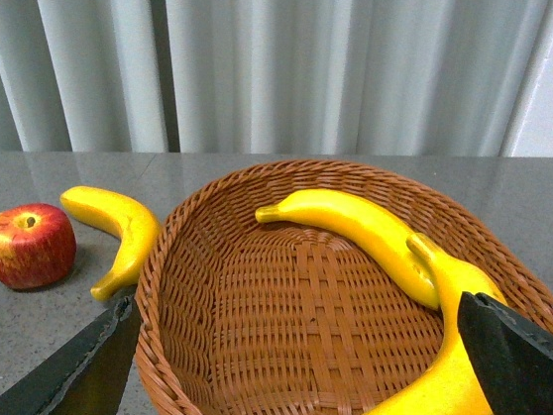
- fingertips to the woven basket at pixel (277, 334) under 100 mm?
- Nope.
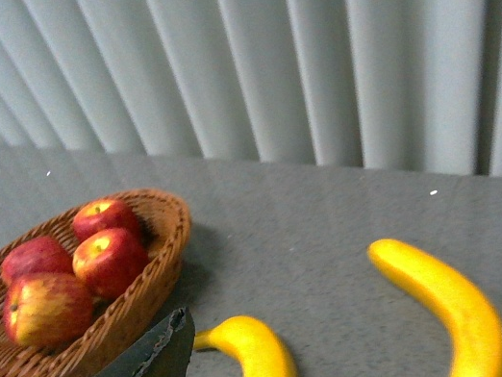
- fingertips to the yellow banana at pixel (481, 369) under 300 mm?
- Yep.
